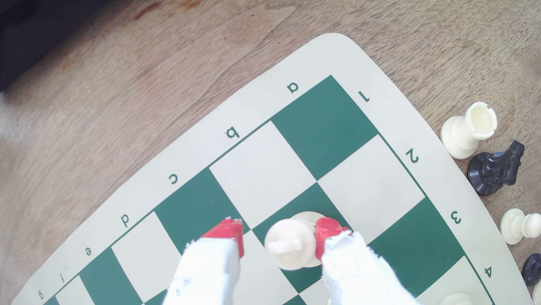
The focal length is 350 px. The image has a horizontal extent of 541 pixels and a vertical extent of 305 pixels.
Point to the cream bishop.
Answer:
(289,244)

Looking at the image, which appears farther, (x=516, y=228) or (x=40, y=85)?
(x=40, y=85)

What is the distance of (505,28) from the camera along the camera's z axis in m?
0.16

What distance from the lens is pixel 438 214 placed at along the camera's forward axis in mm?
147

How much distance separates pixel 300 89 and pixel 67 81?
16.6 cm

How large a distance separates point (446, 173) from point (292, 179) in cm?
7.4

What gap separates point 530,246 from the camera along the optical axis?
0.14 m

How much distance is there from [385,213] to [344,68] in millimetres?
73

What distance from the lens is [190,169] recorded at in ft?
0.55

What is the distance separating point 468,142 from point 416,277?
67 millimetres

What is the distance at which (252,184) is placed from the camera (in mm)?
162

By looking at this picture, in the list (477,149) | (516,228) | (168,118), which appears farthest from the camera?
(168,118)

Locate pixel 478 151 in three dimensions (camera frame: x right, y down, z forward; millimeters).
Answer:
(98, -4, 150)

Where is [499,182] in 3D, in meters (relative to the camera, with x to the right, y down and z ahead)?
(0.094, 0.010, 0.124)

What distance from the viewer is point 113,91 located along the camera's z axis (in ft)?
0.61

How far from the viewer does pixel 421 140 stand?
154 mm

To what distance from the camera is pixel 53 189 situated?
180mm

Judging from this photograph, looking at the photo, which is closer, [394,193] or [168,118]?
[394,193]
